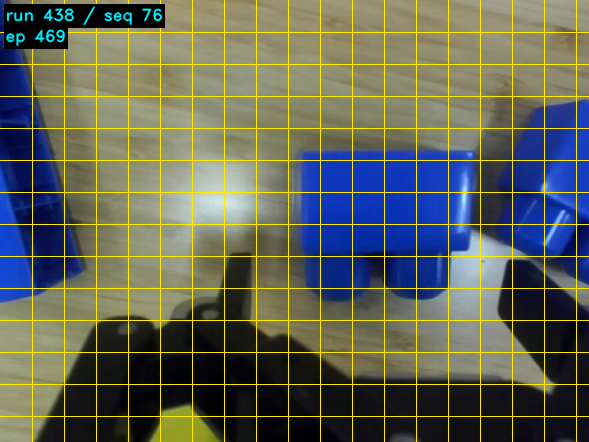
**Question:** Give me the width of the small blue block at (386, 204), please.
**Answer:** It measures about 2.4 inches.

